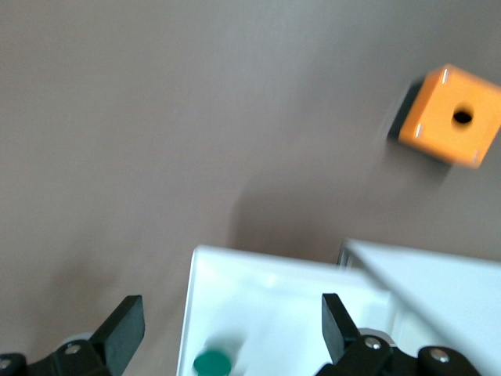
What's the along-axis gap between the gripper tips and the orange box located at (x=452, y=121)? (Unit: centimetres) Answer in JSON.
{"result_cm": 15.3}

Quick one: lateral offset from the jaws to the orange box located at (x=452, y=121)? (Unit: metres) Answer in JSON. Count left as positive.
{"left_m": -0.216}

